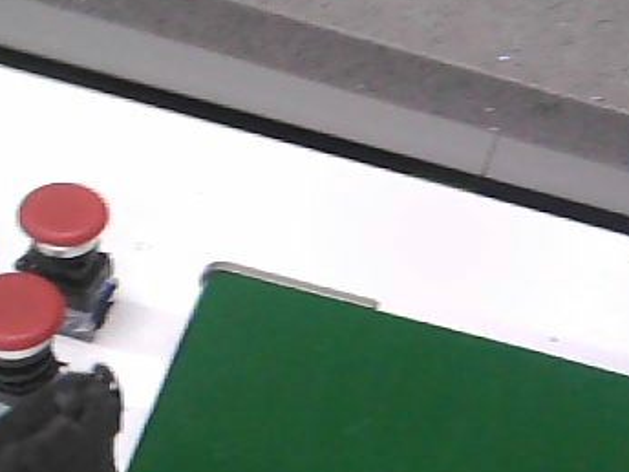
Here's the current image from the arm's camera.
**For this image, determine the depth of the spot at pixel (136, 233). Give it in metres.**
0.512 m.

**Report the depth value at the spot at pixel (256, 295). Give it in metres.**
0.405 m.

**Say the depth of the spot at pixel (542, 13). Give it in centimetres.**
56.3 cm.

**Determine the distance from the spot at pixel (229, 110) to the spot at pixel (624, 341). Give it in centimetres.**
28.7 cm.

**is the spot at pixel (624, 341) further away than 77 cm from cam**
No.

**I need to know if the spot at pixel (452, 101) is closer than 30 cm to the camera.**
No.

